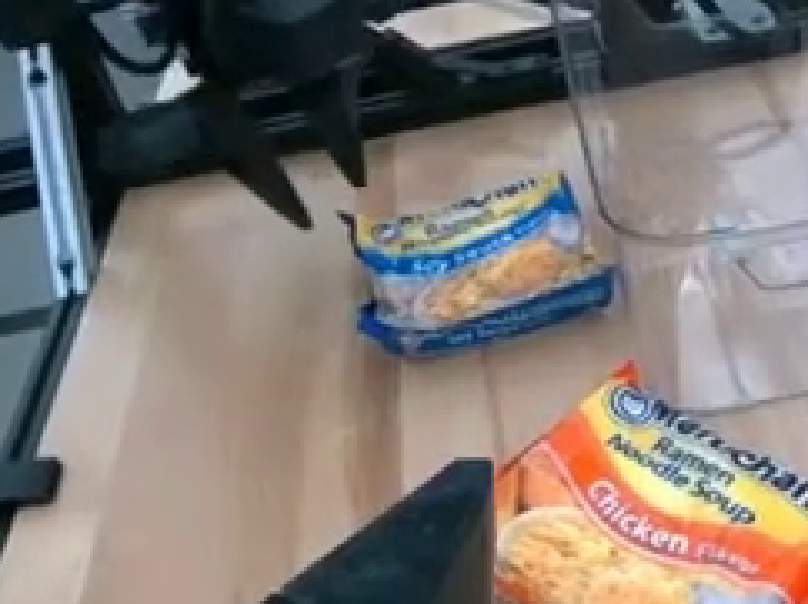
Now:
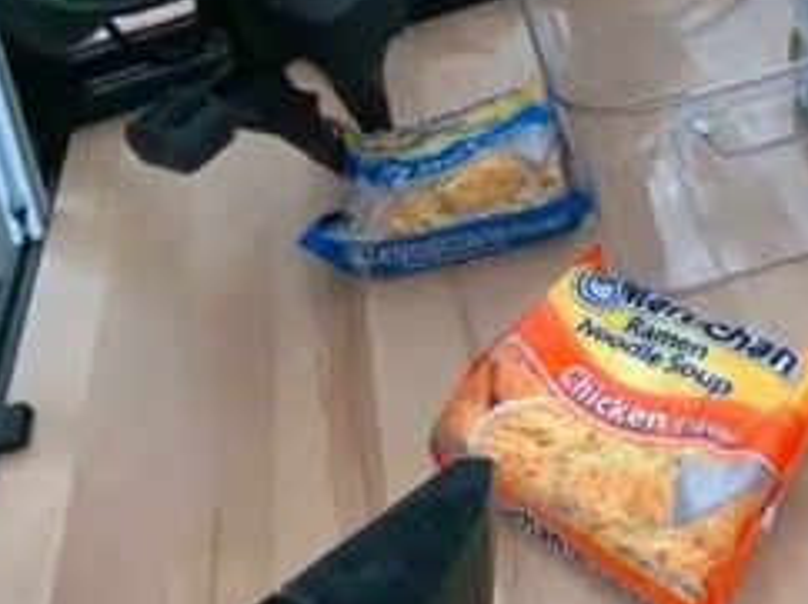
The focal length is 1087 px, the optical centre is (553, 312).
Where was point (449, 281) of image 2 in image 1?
[483, 378]
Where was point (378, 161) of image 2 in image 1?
[411, 256]
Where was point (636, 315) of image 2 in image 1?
[665, 435]
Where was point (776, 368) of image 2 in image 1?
[798, 501]
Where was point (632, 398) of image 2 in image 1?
[657, 519]
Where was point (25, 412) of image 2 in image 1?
[54, 467]
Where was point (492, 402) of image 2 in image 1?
[519, 508]
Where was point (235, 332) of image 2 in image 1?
[268, 407]
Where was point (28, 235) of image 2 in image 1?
[72, 289]
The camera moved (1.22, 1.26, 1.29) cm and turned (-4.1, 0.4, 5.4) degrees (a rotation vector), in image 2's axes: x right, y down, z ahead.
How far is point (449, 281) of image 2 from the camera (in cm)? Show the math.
In image 1: (483, 378)
Lens distortion: small
Corrected for the turn = (483, 378) rotated by (4.1, -0.4, -5.4) degrees = (478, 307)
Shift in x = 478 − 449 = 29 px
Pixels from centre = 478 − 553 = -75 px
Depth = (focal length × move right − pixels from centre × move ahead) / shift = (1087 × 1.22 − (-75) × 1.29) / 29 = (1326.14 − (-96.75)) / 29 = 1422.89 / 29 = 49.1 cm
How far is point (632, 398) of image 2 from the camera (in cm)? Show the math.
In image 1: (657, 519)
Lens distortion: small
Corrected for the turn = (657, 519) rotated by (4.1, -0.4, -5.4) degrees = (663, 429)
Shift in x = 663 − 632 = 31 px
Pixels from centre = 663 − 553 = 110 px
Depth = (focal length × move right − pixels from centre × move ahead) / shift = (1087 × 1.22 − 110 × 1.29) / 31 = (1326.14 − 141.9) / 31 = 1184.24 / 31 = 38.2 cm
